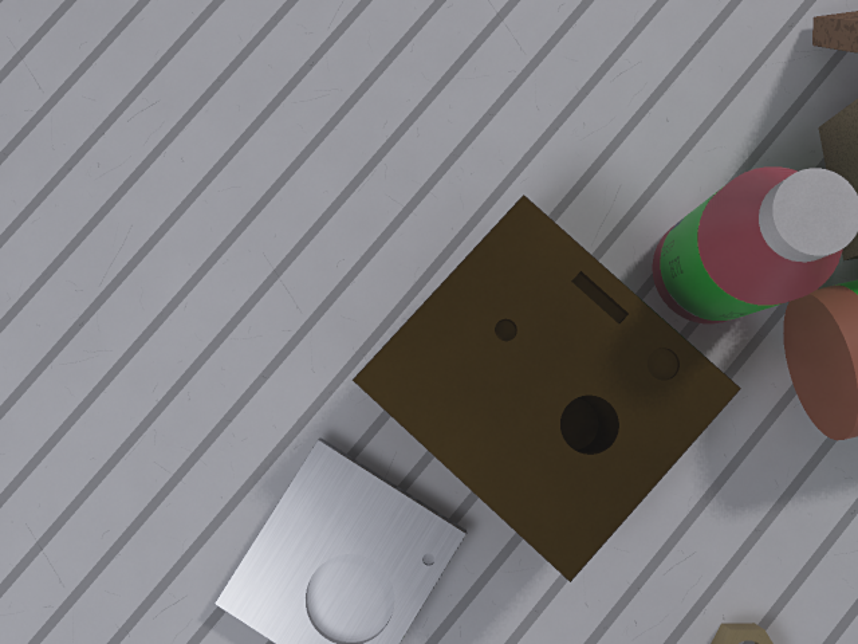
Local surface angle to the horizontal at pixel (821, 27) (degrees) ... 90
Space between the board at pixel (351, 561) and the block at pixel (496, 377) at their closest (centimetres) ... 1.6
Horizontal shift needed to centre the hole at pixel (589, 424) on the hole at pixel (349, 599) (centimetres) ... 12.5
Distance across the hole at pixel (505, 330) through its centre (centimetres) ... 0.9
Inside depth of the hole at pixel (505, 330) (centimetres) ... 0.7
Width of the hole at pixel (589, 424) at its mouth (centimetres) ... 2.3
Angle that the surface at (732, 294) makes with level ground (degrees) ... 89
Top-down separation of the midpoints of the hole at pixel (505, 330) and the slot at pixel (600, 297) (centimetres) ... 4.0
